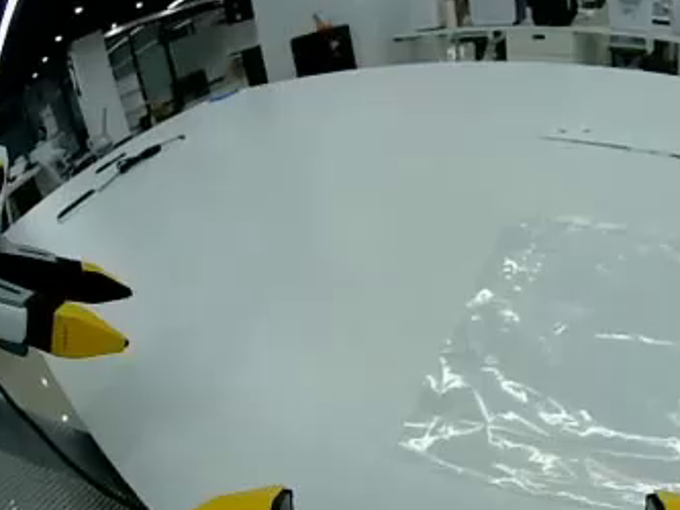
The nearer to the camera, of the bench at (321, 215) and the point at (180, 445), is the point at (180, 445).
Ranking the bag at (570, 358) and the thin strip at (654, 151) by depth, the farther comes out as the thin strip.
The straight-line distance between the point at (644, 353) and the bag at (570, 358) is 4.8 cm.
The distance from the camera to the point at (609, 115) is 56.0 cm.
Looking through the camera, the point at (644, 353) is about 20.6 cm away.
Measured from the camera, the farther of the point at (286, 390) and the point at (109, 321) is the point at (109, 321).
